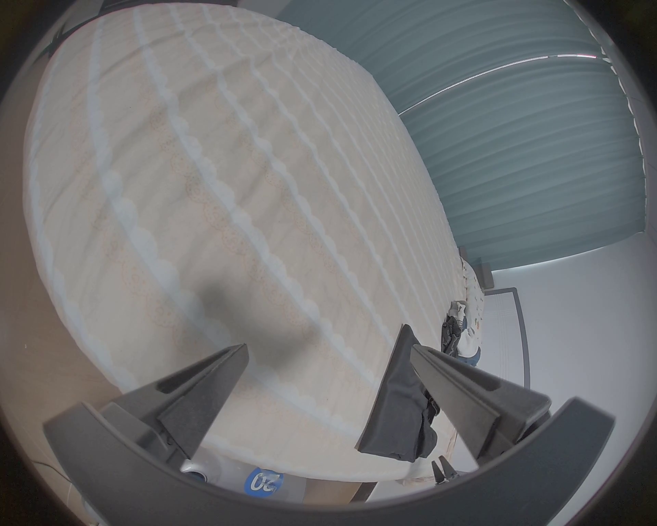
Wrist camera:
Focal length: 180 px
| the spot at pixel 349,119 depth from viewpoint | 33.7 centimetres |
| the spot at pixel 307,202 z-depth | 20.3 centimetres |
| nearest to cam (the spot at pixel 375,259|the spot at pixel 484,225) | The spot at pixel 375,259 |
